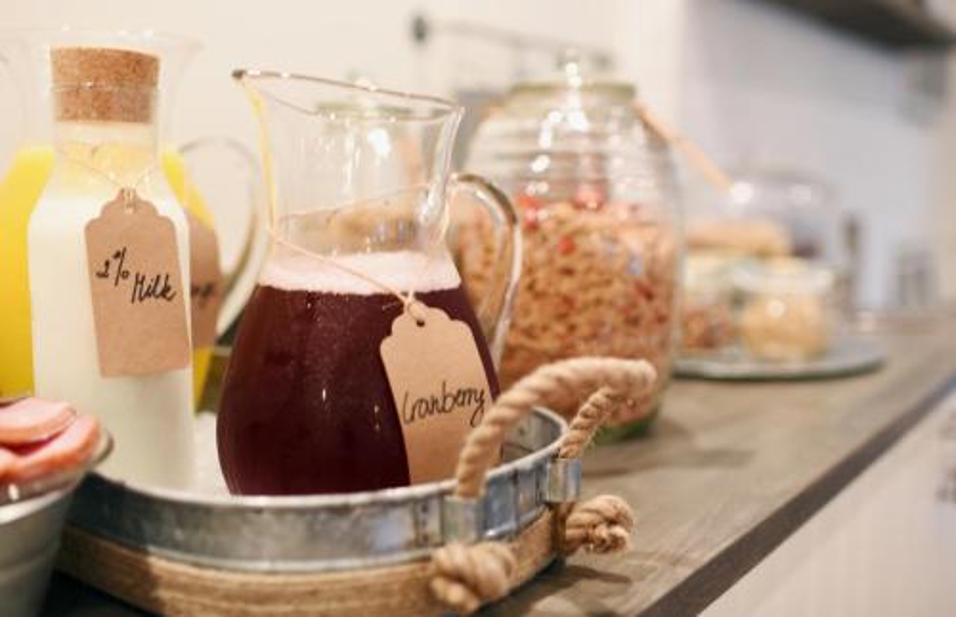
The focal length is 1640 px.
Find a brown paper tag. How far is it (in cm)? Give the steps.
Location: (136, 289)
Edge pixels: (123, 191), (146, 373)
Size in pixels = sqrt((146 - 123)^2 + (373 - 191)^2) = 183 px
Actual size ≈ 11.3 cm
Distance = focal length * actual size / size in pixels = 1640 * 11.3 / 183 = 101.3 cm
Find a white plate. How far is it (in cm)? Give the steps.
Location: (786, 371)
Edge pixels: (675, 371), (886, 356)
Size in pixels = sqrt((886 - 675)^2 + (371 - 356)^2) = 212 px
Actual size ≈ 23.5 cm
Distance = focal length * actual size / size in pixels = 1640 * 23.5 / 212 = 181.8 cm
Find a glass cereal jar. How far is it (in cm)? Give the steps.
Location: (580, 228)
Edge pixels: (553, 79), (622, 434)
Size in pixels = sqrt((622 - 553)^2 + (434 - 79)^2) = 362 px
Actual size ≈ 30.5 cm
Distance = focal length * actual size / size in pixels = 1640 * 30.5 / 362 = 138.2 cm
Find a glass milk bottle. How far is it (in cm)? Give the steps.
Location: (73, 270)
Edge pixels: (88, 48), (130, 480)
Size in pixels = sqrt((130 - 88)^2 + (480 - 48)^2) = 434 px
Actual size ≈ 27.1 cm
Distance = focal length * actual size / size in pixels = 1640 * 27.1 / 434 = 102.4 cm
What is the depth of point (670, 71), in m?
2.433
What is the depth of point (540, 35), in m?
2.137
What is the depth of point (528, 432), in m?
1.120
